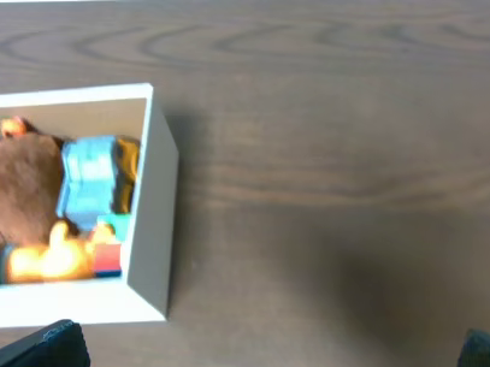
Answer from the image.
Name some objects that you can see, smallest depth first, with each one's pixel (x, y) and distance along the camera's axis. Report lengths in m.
orange toy: [66, 258], 0.308 m
red block: [107, 256], 0.315 m
green toy: [119, 223], 0.328 m
blue toy: [100, 171], 0.339 m
orange toy: [16, 126], 0.357 m

